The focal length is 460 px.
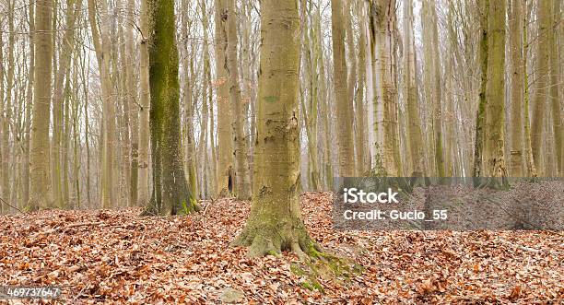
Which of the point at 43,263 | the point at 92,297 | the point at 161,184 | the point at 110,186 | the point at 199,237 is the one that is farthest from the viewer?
the point at 110,186

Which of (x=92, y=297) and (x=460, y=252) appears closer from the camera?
(x=92, y=297)

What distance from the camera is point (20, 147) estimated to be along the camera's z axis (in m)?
22.5

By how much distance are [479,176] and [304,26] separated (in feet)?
44.2

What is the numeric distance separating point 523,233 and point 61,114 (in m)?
17.8

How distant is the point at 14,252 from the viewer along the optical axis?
577cm

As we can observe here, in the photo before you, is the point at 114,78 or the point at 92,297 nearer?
the point at 92,297

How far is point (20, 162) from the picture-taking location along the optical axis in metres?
23.5

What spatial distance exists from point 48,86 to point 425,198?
31.4ft

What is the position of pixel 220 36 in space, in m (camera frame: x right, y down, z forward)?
(-2.00, -3.79, 15.12)

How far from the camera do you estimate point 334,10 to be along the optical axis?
12.9m

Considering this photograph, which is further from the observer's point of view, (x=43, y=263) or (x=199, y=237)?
(x=199, y=237)

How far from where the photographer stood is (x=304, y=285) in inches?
213

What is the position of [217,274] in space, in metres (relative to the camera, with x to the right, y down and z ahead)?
(-0.74, 1.38, 5.24)

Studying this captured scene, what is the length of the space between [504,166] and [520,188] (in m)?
0.61

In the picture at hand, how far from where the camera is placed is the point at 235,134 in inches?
507

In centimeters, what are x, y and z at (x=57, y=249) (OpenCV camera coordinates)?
(-290, 125, 598)

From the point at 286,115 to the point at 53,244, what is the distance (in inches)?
140

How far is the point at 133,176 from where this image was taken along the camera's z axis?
15.7 metres

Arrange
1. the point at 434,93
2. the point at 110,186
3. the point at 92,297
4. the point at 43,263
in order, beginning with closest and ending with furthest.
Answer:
the point at 92,297, the point at 43,263, the point at 110,186, the point at 434,93

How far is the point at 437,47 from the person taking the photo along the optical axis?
837 inches

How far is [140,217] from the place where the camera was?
842 cm

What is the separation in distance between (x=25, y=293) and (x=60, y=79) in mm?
18447
